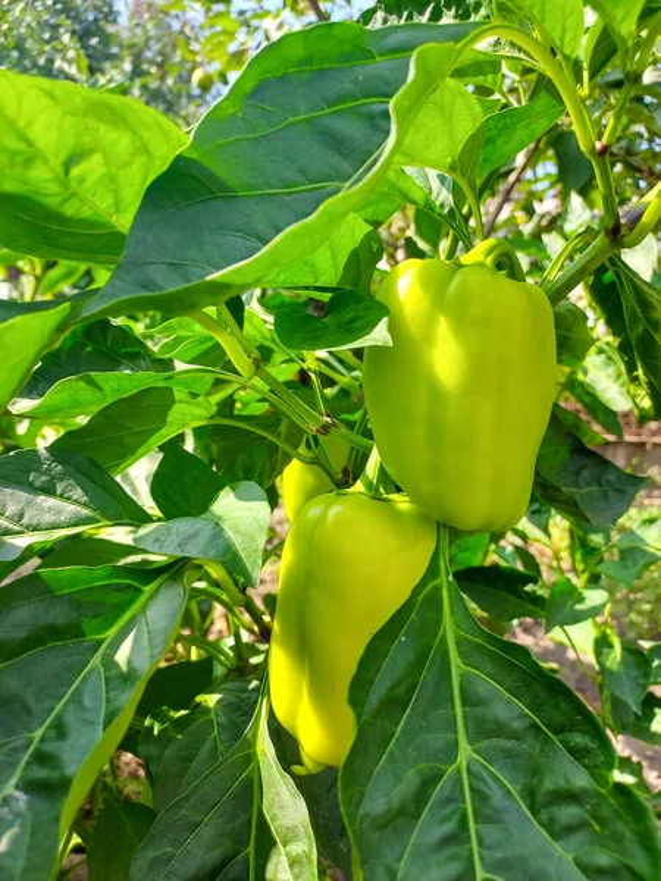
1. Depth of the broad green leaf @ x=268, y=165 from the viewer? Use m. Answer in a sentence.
The broad green leaf @ x=268, y=165 has a depth from the camera of 0.367 metres.
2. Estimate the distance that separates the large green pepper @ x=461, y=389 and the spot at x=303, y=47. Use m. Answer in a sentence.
The straight-line distance between the large green pepper @ x=461, y=389 and the spot at x=303, y=47 is 0.136 metres.
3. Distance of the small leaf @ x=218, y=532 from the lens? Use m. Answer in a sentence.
The small leaf @ x=218, y=532 has a depth from the camera of 0.441 metres.
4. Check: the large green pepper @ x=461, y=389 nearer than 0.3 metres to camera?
No
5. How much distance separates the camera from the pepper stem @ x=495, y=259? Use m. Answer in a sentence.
The distance from the camera to the pepper stem @ x=495, y=259 is 0.478 metres.
